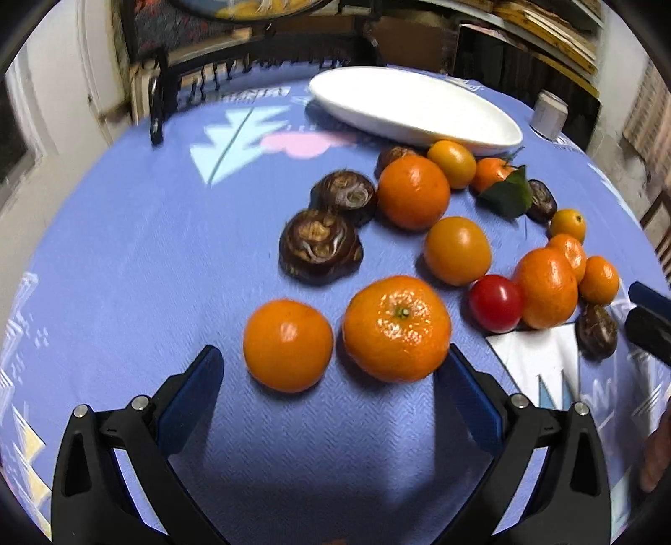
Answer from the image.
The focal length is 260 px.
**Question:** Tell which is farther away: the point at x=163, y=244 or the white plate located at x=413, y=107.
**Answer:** white plate located at x=413, y=107

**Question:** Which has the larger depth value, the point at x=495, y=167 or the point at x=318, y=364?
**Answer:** point at x=495, y=167

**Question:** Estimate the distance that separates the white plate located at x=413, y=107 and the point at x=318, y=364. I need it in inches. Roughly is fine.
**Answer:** 13

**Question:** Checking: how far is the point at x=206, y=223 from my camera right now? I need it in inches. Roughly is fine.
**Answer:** 6

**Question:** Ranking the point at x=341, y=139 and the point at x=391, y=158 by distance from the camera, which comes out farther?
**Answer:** point at x=341, y=139

